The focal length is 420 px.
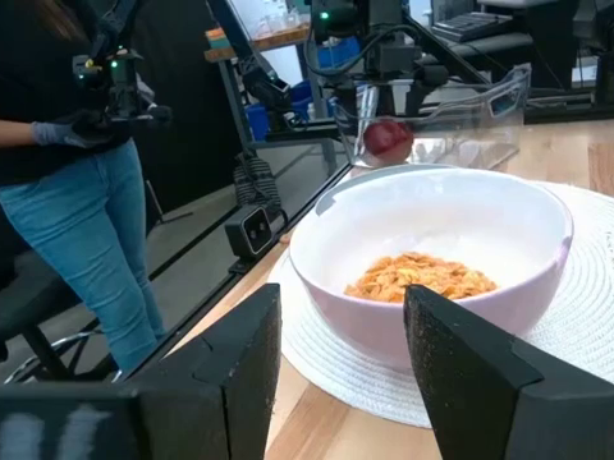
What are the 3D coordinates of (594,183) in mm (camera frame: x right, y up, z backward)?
(327, 53, -467)

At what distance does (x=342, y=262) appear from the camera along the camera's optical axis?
0.342 metres

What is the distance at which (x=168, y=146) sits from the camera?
10.018 ft

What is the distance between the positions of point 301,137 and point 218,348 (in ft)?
3.039

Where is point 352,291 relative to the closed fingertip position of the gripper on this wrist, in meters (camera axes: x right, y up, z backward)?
(0.025, -0.029, -0.216)

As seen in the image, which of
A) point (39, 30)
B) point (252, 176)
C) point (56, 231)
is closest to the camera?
point (39, 30)

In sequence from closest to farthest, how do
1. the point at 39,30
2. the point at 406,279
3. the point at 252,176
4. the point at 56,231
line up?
the point at 406,279, the point at 39,30, the point at 56,231, the point at 252,176

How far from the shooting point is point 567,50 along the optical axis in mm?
1012

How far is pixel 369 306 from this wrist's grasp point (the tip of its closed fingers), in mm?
110

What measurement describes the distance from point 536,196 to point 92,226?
1.030m

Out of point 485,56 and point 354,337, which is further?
point 485,56

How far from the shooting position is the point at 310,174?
3442 millimetres

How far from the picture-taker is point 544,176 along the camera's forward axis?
1.665 feet

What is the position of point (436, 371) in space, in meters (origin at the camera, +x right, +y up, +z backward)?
(0.028, -0.030, -0.088)

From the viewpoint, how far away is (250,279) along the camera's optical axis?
0.447 metres

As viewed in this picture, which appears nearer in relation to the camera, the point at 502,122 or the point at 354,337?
the point at 354,337

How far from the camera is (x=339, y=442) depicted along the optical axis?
0.834ft

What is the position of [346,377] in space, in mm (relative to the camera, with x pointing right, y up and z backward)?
(28, -106, -297)

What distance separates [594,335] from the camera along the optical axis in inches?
11.08

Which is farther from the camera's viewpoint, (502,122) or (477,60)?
(477,60)

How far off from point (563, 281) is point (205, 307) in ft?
1.056

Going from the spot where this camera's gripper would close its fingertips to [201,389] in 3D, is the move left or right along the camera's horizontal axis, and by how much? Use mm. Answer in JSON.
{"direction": "left", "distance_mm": 25}

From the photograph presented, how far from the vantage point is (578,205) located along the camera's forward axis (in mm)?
428

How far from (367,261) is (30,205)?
0.906m

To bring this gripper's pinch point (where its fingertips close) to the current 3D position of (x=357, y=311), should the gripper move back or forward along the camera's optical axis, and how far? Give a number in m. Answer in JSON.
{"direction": "forward", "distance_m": 0.113}

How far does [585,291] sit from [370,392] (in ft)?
0.620

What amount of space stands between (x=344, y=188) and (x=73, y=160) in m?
0.850
